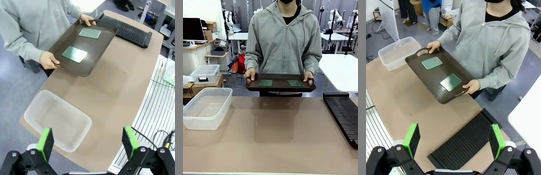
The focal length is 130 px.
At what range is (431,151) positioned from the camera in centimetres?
70.3

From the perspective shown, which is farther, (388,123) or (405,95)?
(405,95)

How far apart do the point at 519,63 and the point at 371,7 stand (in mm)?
3443

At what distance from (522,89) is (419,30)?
2361mm

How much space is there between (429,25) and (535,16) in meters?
4.993

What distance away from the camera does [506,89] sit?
2113mm

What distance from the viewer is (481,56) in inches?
28.81

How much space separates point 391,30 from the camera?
2.014m

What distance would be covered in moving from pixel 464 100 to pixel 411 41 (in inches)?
26.90

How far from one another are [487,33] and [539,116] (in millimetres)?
799

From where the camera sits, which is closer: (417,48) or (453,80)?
(453,80)

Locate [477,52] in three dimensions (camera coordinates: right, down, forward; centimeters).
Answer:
(13.6, -20.1, 72.9)

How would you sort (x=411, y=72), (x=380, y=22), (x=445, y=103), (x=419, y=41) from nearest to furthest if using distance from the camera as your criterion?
(x=445, y=103) → (x=411, y=72) → (x=419, y=41) → (x=380, y=22)

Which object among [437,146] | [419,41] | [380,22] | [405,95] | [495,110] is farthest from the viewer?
[380,22]

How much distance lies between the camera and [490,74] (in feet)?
2.547

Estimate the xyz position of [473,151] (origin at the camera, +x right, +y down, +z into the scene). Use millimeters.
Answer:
(122, 380, 713)

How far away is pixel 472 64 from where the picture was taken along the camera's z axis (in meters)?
0.803

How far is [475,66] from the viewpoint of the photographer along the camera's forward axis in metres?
0.807

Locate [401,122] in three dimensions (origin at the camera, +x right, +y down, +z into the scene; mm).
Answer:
(-333, 220, 765)

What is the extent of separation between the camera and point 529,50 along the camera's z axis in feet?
9.354

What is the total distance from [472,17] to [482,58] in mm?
247

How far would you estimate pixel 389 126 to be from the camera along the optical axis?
0.739 m

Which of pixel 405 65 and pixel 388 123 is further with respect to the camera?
pixel 405 65
